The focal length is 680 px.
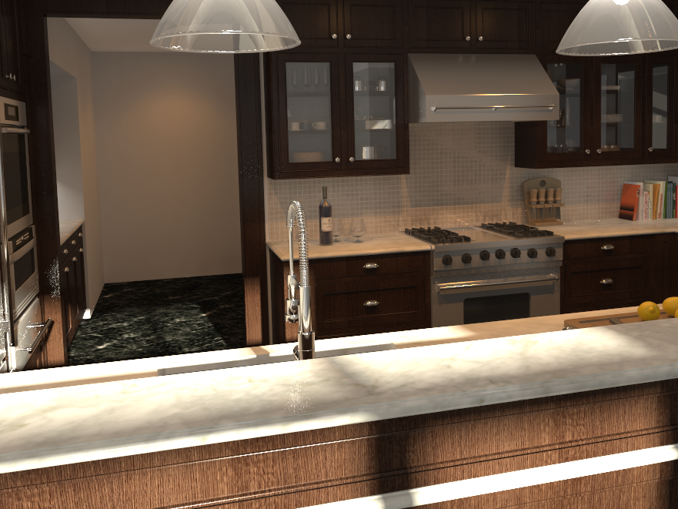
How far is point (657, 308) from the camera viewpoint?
2.35 meters

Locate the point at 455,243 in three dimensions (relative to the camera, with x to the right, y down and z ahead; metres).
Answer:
(0.72, -0.07, 4.22)

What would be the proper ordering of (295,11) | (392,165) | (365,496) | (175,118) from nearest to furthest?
(365,496)
(295,11)
(392,165)
(175,118)

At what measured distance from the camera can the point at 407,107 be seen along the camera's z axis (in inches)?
172

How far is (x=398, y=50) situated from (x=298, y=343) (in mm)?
3017

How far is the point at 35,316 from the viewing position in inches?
154

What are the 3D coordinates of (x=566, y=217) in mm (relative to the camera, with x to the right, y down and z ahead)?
(1728, -281, 5136)

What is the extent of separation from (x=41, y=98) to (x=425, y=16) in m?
2.46

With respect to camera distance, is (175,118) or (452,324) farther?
(175,118)

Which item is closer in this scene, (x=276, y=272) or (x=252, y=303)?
(x=276, y=272)

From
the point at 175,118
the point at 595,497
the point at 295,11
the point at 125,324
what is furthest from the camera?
the point at 175,118

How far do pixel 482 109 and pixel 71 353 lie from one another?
11.7 ft

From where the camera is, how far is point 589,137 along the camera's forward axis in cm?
474

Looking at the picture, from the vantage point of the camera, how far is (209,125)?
7.80 meters

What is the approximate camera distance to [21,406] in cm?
138

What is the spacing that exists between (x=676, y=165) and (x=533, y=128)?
1485 mm

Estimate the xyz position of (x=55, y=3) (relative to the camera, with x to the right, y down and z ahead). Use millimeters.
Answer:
(-1723, -1518, 4029)

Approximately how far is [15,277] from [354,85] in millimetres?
2244

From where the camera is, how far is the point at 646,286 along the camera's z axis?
185 inches

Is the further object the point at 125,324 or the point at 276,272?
the point at 125,324

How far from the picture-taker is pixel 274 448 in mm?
1304

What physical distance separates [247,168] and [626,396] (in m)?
3.35

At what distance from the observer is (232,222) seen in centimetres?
805
